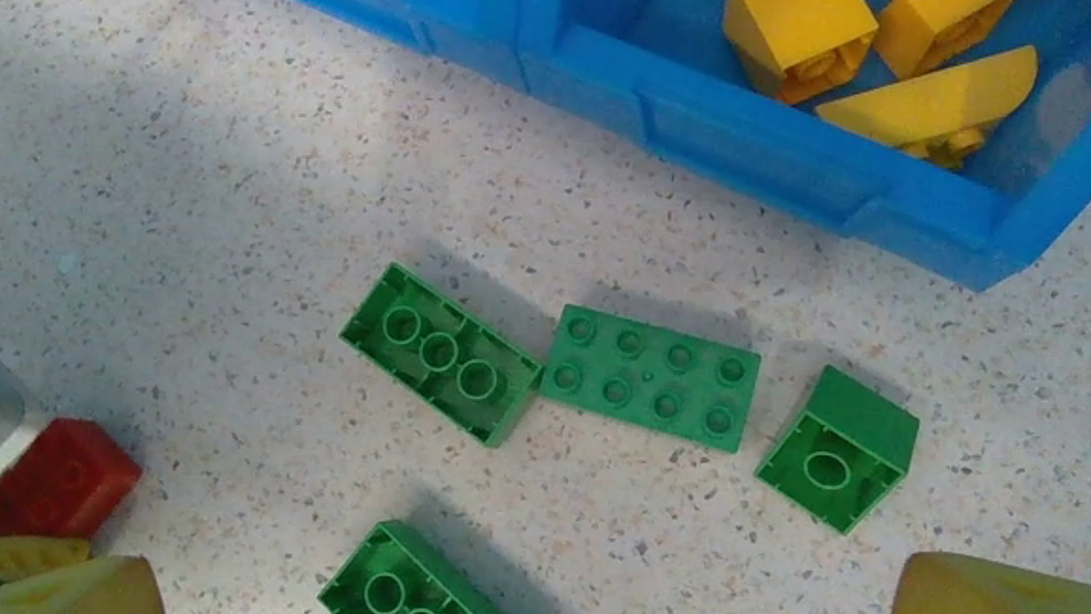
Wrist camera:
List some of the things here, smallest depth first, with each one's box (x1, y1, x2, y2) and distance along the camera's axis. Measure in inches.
- green toy brick: [755, 367, 919, 535], 8.4 in
- yellow toy brick: [815, 45, 1038, 170], 8.5 in
- green toy brick: [542, 306, 761, 452], 9.0 in
- green toy brick: [340, 264, 542, 448], 9.5 in

